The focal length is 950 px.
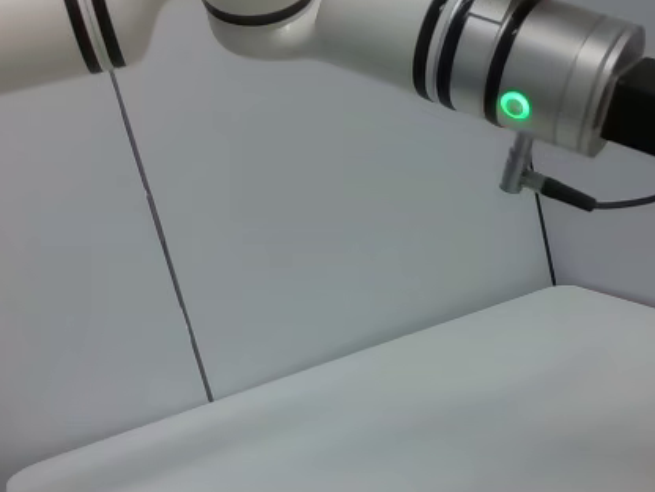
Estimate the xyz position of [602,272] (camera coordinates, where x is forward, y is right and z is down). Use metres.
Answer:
(0.949, 0.275, 0.026)

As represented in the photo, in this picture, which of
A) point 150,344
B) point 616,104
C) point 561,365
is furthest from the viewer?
point 150,344

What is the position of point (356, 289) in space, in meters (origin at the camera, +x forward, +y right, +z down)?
(0.963, 0.030, 0.044)

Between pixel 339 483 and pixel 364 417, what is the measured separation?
4.56 inches

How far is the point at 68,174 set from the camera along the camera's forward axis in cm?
85.3

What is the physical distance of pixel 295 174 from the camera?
3.033 feet

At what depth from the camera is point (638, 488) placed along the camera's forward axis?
57.2 cm

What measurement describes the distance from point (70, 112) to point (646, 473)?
559 millimetres

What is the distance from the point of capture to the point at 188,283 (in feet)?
2.96

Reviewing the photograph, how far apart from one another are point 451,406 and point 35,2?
46.8cm

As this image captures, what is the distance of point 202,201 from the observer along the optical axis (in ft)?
2.95

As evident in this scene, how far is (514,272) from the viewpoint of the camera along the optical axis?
1.02 meters

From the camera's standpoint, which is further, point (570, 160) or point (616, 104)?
point (570, 160)

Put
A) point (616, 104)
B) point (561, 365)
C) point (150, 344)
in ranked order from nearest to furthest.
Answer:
point (616, 104)
point (561, 365)
point (150, 344)

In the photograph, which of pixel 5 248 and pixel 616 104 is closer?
pixel 616 104

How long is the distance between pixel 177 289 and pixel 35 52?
1.570 feet

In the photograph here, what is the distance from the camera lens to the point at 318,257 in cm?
94.4

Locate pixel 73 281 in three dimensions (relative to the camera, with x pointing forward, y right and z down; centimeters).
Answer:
(86.8, -22.9, 3.2)

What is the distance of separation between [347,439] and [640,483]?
0.819 feet

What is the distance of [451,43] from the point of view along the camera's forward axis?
44.2 centimetres

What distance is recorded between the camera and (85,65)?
1.484ft

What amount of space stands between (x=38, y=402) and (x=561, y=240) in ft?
1.79

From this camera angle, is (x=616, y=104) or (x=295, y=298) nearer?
(x=616, y=104)
